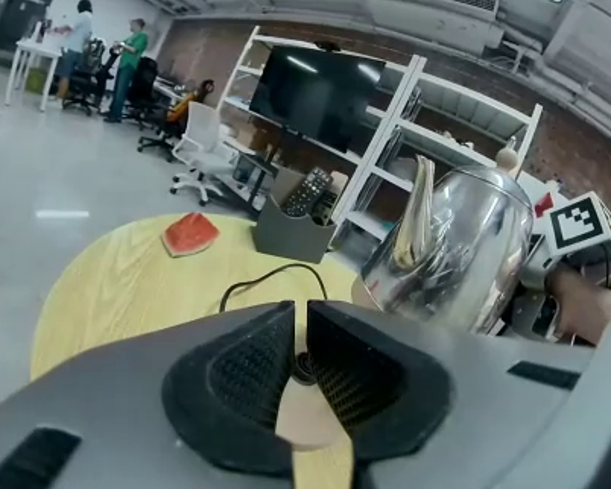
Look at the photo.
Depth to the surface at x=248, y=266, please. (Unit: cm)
40.6
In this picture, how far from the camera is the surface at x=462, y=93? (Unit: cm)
125.1
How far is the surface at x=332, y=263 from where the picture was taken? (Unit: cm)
58.6
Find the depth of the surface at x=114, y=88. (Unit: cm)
221.5
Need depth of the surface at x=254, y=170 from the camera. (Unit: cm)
265.7
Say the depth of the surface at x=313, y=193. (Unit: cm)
46.4
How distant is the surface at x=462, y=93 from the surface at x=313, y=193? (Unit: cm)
169.2
